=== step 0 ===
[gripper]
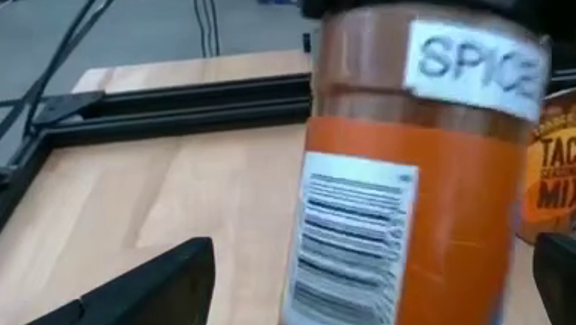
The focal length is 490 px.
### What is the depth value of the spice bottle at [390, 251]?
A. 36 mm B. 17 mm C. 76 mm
C.

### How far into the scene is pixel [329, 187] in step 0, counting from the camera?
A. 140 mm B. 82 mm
B.

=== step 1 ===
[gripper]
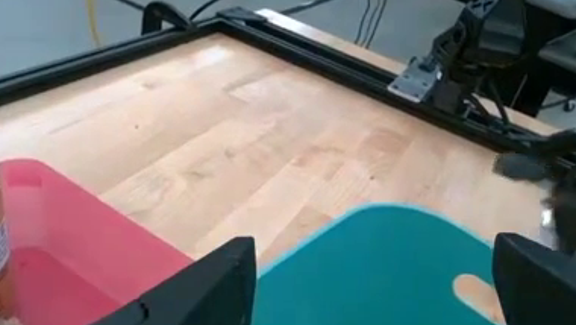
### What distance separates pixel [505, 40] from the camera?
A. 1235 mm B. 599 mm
B.

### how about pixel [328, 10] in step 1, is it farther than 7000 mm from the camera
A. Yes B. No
B.

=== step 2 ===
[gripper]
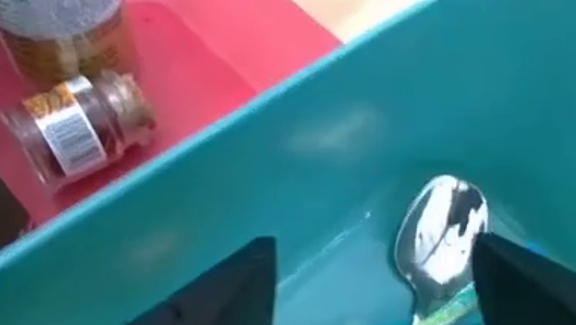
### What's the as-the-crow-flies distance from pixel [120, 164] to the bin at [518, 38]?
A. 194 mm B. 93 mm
A.

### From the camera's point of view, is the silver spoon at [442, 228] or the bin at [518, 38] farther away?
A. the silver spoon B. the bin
A.

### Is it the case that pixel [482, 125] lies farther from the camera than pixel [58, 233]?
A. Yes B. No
A.

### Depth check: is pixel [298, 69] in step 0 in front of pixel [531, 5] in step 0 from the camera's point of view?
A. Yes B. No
B.

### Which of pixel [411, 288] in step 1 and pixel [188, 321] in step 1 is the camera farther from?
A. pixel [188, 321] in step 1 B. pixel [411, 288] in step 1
B.

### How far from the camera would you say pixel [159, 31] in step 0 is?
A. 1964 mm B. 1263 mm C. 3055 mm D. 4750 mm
C.

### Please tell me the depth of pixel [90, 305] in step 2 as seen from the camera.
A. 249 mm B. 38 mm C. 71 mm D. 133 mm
D.

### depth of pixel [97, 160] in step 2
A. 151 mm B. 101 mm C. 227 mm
C.

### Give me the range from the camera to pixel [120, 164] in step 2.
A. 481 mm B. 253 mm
B.

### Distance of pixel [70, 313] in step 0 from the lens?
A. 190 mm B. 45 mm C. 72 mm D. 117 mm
C.

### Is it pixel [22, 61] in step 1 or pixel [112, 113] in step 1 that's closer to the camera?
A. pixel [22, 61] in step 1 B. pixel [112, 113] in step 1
B.

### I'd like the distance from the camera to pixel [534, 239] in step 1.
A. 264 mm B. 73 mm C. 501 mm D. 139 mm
C.

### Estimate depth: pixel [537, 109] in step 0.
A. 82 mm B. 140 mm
A.

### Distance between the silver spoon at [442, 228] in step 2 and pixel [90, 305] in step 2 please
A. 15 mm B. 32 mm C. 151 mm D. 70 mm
C.

